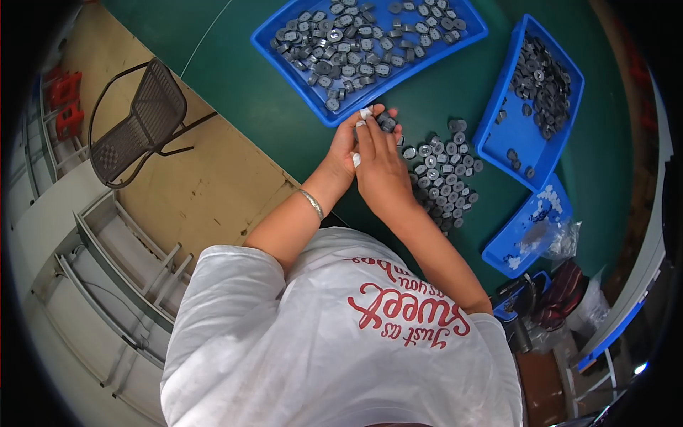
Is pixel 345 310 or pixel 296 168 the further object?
pixel 296 168

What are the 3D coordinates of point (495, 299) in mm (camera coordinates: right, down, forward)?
(591, 347, 668)

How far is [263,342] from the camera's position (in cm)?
14.0

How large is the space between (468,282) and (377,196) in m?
0.20

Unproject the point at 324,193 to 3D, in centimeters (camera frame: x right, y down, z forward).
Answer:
(-3.2, -2.8, 34.7)

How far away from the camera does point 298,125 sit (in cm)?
40.0

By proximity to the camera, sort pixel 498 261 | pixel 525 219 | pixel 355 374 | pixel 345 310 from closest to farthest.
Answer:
pixel 355 374
pixel 345 310
pixel 525 219
pixel 498 261

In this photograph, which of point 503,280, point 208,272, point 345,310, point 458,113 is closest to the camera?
point 345,310

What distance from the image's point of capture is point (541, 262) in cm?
68.6

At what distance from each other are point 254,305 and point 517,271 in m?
0.80

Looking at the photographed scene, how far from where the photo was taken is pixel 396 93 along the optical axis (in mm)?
376

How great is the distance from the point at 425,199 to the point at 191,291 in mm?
473

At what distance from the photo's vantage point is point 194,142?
1221 mm

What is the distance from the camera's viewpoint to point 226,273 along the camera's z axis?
9.33 inches

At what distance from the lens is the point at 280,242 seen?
318 mm

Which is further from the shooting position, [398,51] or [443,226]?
[443,226]

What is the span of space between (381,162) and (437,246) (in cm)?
14.3

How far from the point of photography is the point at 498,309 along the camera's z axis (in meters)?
0.68

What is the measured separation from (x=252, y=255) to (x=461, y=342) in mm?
294

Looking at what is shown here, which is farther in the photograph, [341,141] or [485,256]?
[485,256]

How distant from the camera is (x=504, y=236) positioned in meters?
0.53

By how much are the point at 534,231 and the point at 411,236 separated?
1.856 feet

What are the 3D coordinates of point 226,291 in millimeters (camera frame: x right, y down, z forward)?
(-132, 89, 207)
